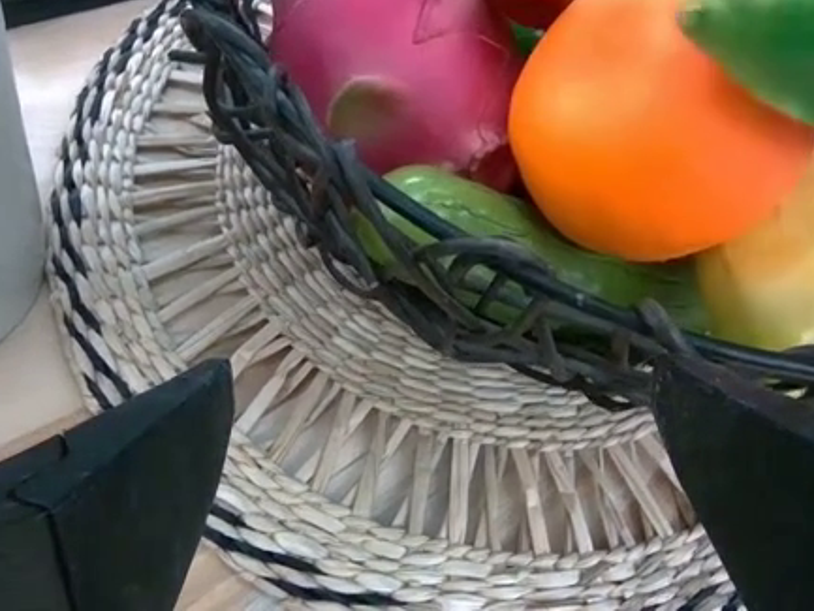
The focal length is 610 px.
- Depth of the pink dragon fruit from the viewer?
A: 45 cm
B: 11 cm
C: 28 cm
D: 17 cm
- D
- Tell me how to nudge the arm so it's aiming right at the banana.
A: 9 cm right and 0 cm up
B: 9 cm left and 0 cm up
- A
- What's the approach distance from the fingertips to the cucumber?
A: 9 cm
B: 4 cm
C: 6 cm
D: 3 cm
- C
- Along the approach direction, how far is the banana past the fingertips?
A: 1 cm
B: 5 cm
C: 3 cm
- B
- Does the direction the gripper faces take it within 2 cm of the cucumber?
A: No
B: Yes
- A
